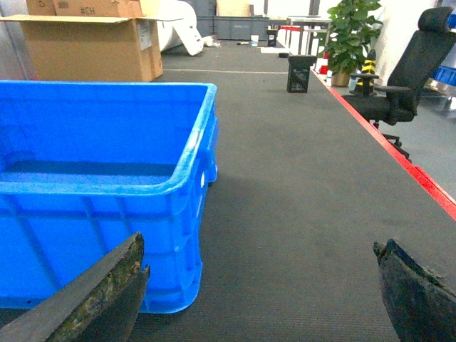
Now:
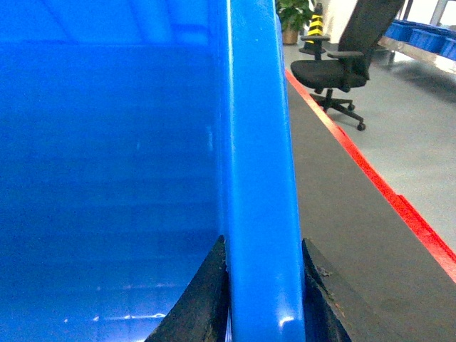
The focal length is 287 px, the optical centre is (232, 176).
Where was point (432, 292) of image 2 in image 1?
[422, 218]
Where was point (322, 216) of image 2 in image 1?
[335, 169]
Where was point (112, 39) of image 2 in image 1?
out of view
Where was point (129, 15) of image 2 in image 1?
out of view
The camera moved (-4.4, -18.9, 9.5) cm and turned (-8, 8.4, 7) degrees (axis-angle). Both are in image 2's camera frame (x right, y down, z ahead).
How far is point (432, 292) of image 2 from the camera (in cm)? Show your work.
Match in image 1: (422, 218)
Lens distortion: small
Corrected for the turn = (422, 218) rotated by (8, -8.4, -7) degrees = (367, 157)
Shift in y = 157 - 292 = -135 px
Pixels from centre = 157 - 176 = -19 px
Depth = (focal length * move down - pixels from centre * move ahead) / shift = (287 * (-18.9) - (-19) * 9.5) / (-135) = (-5424.3 - (-180.5)) / (-135) = -5243.8 / (-135) = 38.8 cm
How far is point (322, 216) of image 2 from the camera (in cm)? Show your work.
Match in image 1: (335, 169)
Lens distortion: small
Corrected for the turn = (335, 169) rotated by (8, -8.4, -7) degrees = (287, 120)
Shift in y = 120 - 216 = -96 px
Pixels from centre = 120 - 176 = -56 px
Depth = (focal length * move down - pixels from centre * move ahead) / shift = (287 * (-18.9) - (-56) * 9.5) / (-96) = (-5424.3 - (-532)) / (-96) = -4892.3 / (-96) = 51.0 cm
